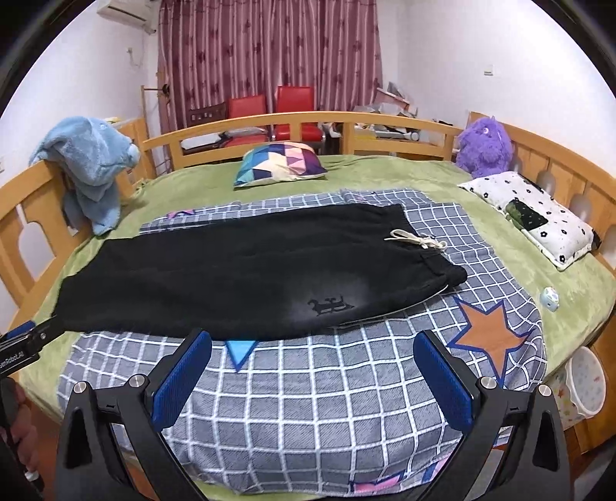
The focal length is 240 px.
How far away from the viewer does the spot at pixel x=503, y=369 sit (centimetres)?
26.9 cm
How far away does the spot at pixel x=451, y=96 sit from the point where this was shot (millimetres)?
1240 mm
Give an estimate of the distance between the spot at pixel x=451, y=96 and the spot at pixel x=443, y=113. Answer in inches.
7.7 in
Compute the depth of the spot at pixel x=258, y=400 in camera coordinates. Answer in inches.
10.5 in
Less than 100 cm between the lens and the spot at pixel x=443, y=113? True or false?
false
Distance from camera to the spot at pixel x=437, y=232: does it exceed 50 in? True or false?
false
